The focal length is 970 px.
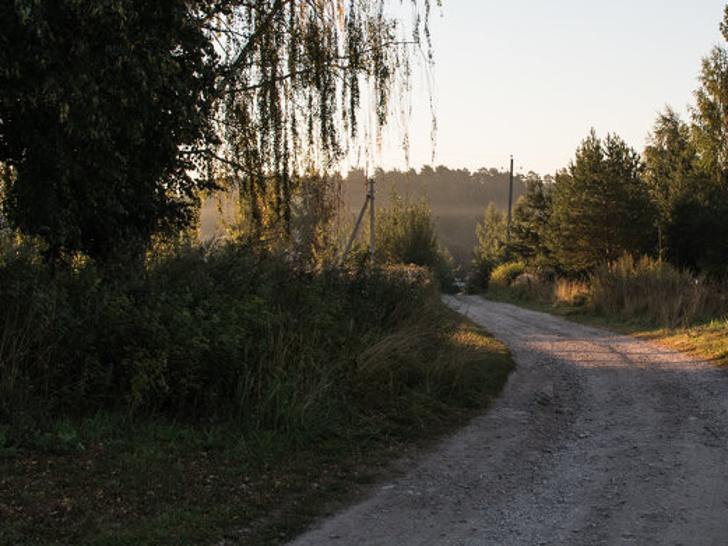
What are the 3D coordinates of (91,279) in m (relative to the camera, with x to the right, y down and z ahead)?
(-2.77, 0.04, 10.46)

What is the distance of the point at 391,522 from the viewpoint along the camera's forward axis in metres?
7.59

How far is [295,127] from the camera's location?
11852 mm

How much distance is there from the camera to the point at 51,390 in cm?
970

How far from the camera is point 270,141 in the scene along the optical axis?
1176 centimetres

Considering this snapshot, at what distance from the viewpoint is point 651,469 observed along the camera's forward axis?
9004 mm

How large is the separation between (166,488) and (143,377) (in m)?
1.86

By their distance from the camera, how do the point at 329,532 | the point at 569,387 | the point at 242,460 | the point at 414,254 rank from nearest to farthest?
the point at 329,532 → the point at 242,460 → the point at 569,387 → the point at 414,254

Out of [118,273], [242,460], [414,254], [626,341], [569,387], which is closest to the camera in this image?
[242,460]

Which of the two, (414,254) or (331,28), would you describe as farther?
(414,254)

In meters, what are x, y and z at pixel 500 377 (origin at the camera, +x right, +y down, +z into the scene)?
(2.17, 1.63, 15.33)

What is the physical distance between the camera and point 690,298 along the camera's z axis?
84.9 ft

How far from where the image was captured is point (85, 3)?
23.3ft

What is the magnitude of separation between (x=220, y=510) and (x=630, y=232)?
34.0 meters

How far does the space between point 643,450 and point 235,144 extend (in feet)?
18.9

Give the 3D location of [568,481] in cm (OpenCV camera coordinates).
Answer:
(183, 185, 873)

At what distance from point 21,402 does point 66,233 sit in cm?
155

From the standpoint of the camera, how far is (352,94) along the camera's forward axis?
39.2 ft

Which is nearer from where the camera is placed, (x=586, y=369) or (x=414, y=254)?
(x=586, y=369)

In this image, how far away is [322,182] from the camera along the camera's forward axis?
12.6m

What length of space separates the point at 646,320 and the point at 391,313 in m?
14.7

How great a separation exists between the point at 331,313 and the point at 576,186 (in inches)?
1157
